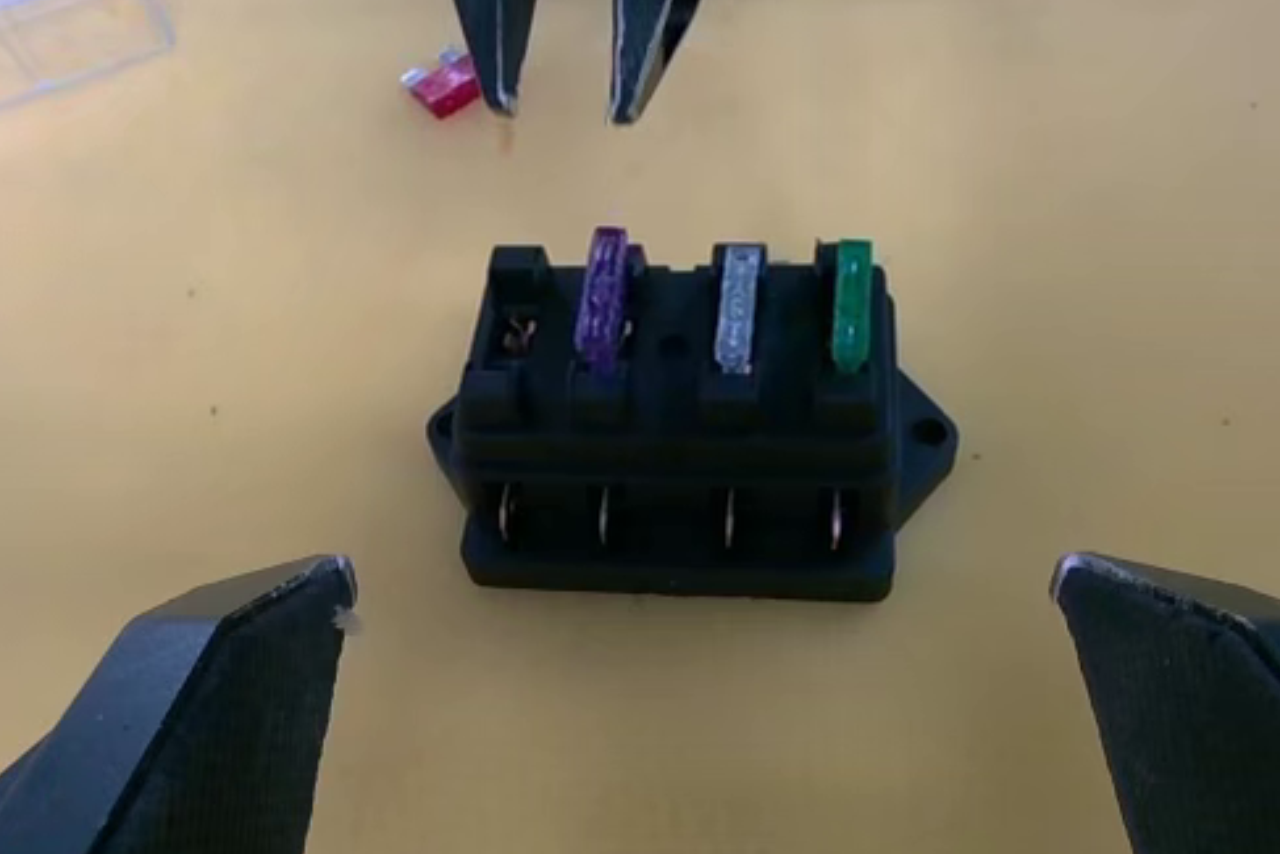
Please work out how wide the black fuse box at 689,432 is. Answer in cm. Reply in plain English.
The black fuse box at 689,432 is approximately 4.7 centimetres in width.
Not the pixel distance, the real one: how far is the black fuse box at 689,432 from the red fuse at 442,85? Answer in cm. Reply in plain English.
A string stretched from the black fuse box at 689,432 to the red fuse at 442,85 would measure 11.7 centimetres.
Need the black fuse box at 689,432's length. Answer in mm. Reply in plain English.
Based on the photo, the length of the black fuse box at 689,432 is estimated at 77 millimetres.
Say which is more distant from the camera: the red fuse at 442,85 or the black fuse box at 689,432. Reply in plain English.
Of the red fuse at 442,85 and the black fuse box at 689,432, the one with the larger depth is the red fuse.
